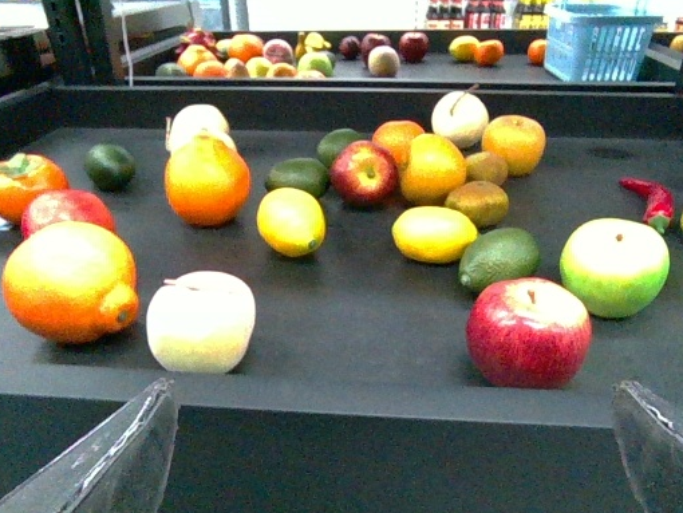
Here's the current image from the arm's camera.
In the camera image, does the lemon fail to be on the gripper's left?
Yes

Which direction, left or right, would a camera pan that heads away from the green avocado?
Left

